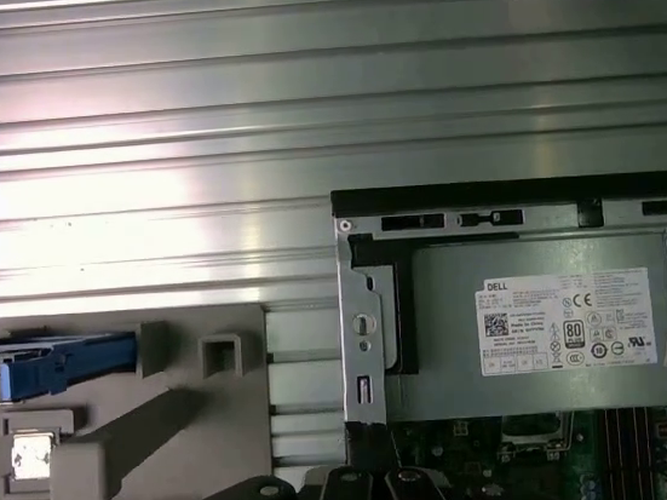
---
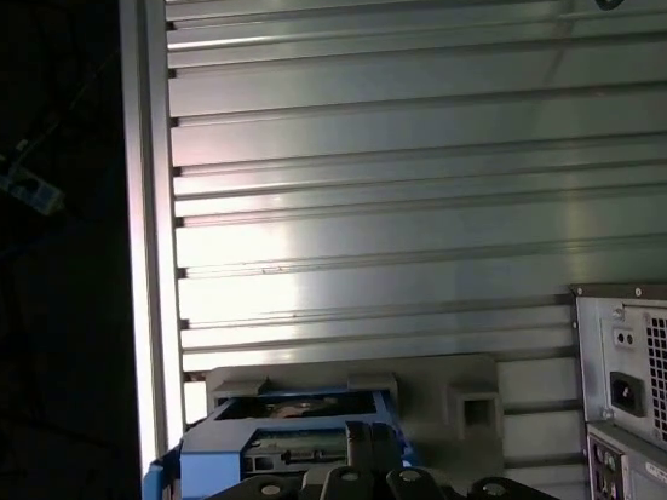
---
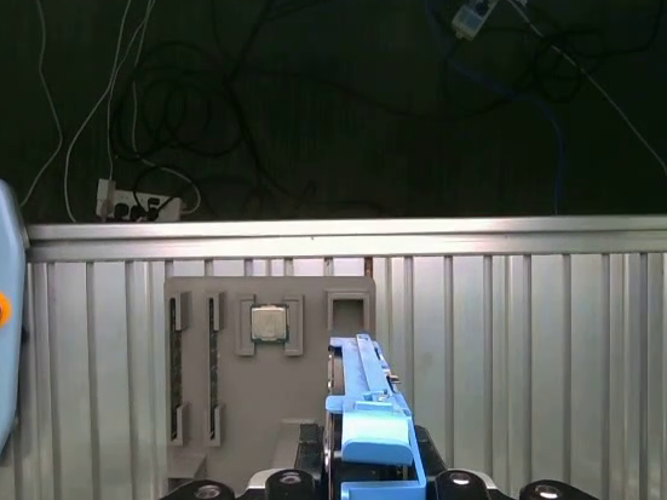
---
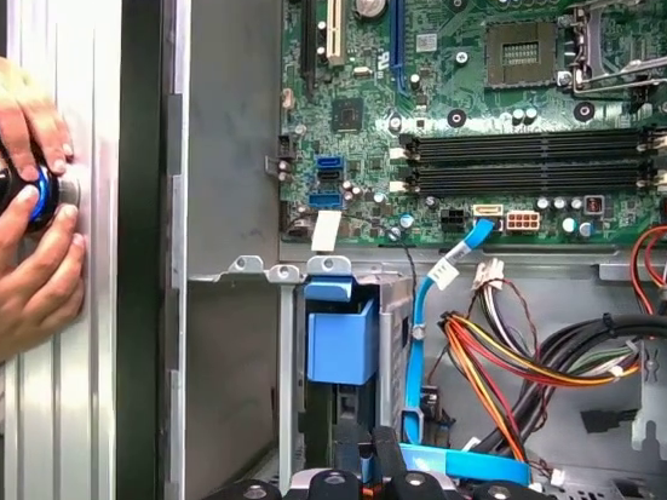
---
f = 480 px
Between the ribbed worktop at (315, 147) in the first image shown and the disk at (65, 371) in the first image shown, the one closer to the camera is the disk.
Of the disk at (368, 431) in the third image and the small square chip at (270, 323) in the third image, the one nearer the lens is the disk.
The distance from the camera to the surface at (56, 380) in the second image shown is 1191 millimetres.
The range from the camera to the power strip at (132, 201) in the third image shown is 1280 millimetres.
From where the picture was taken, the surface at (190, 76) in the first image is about 389 millimetres away.
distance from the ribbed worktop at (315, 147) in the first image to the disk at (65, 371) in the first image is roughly 233 millimetres
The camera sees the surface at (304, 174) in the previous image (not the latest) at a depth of 1297 millimetres.
